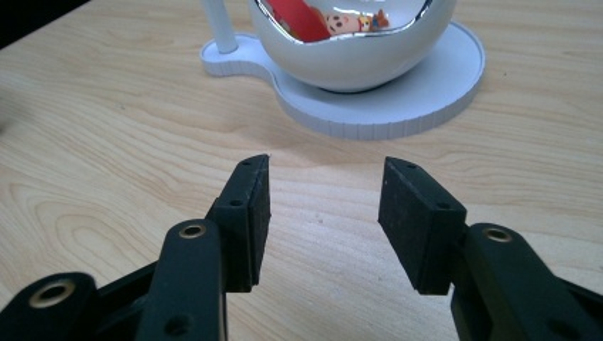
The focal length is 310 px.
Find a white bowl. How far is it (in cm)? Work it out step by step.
Position in the image: (346, 63)
Opposite edges: (263, 46), (431, 46)
Size in the image = 431 − 263 = 168 px
Real size ≈ 10.5 cm
Distance from the camera = focal length × real size ÷ size in the image = 310 × 10.5 ÷ 168 = 19.4 cm
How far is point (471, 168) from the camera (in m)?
0.187
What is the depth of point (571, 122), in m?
0.196
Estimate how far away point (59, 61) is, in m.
0.394
